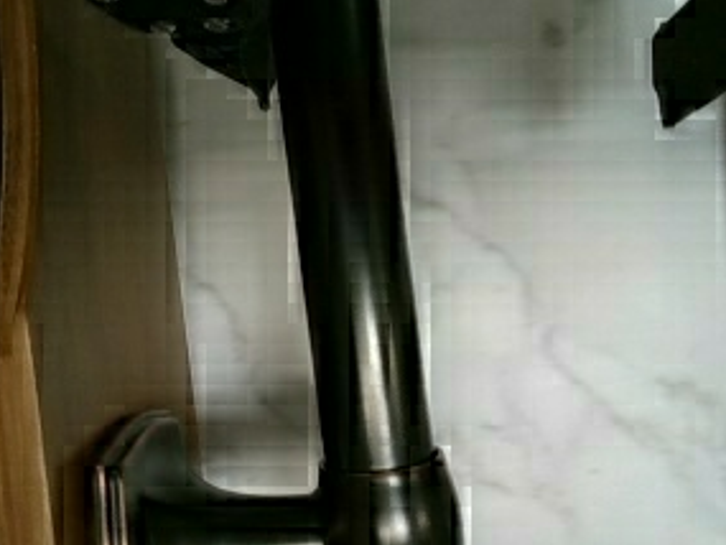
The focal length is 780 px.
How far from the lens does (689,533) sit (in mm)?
227

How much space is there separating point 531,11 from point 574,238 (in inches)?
2.55

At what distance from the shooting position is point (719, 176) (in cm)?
22.2

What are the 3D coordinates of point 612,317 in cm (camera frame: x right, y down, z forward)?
(6.9, 1.2, 22.5)

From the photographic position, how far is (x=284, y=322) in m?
0.228

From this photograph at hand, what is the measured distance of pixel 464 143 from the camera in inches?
8.85

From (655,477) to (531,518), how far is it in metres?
0.036

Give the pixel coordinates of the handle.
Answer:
(345,212)

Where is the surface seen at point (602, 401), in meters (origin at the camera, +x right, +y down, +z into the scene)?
(0.067, 0.036, 0.226)

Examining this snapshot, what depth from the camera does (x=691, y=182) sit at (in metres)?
0.223

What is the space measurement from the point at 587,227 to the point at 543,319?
2.8 cm

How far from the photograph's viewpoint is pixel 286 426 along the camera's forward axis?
0.229 metres

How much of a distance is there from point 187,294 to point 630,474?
0.445 ft

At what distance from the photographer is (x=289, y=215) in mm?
228

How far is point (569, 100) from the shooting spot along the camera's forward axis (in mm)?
224
